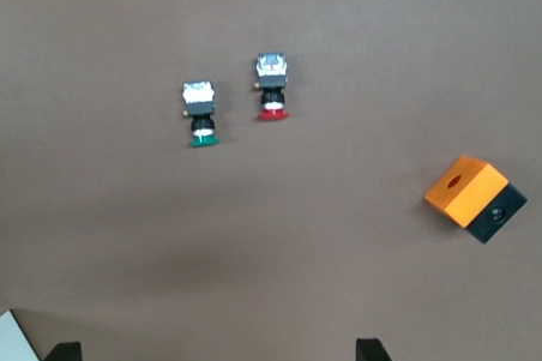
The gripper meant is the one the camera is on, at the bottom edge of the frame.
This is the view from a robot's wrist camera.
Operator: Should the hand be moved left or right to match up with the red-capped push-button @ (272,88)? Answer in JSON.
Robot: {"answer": "right"}
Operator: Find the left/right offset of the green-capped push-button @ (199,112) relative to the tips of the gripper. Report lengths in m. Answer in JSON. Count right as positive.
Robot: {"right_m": -0.048}
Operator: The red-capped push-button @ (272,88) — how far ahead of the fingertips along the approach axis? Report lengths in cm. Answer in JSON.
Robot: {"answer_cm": 41.9}
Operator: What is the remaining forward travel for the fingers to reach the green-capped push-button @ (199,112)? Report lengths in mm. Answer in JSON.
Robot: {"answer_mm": 421}
